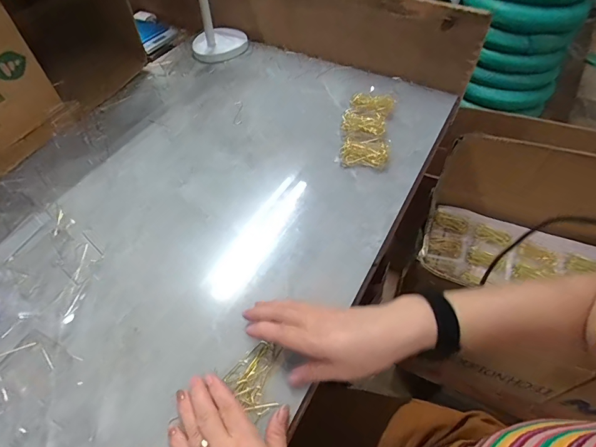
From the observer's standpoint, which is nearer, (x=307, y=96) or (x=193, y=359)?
(x=193, y=359)

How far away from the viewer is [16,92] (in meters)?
0.609

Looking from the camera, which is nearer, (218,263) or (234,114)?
(218,263)

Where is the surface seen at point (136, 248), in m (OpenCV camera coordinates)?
(-0.216, 0.034, 0.494)

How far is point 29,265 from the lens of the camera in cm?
47.5

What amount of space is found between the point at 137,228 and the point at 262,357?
0.261 meters

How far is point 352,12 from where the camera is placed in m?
0.696

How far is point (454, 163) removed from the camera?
2.491ft

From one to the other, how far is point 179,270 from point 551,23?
156.1 centimetres

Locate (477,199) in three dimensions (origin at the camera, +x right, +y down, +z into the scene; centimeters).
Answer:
(40.3, -5.4, 83.0)

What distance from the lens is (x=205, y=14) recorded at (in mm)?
779

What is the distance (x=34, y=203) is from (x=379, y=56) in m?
0.661

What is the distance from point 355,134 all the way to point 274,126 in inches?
5.55

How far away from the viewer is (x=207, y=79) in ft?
2.541

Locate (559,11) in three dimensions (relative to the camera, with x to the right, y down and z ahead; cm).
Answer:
(89.1, -72.3, 126.3)

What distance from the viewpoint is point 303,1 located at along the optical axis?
75.0 centimetres

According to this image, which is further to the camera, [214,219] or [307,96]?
[307,96]

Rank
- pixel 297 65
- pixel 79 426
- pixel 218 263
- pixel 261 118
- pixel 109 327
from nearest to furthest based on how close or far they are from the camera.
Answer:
pixel 79 426, pixel 109 327, pixel 218 263, pixel 261 118, pixel 297 65

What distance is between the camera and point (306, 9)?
764 mm

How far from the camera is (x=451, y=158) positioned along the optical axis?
0.752 meters

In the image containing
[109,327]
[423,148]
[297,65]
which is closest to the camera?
[109,327]

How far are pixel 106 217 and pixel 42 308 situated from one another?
0.144m

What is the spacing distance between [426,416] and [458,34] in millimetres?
613
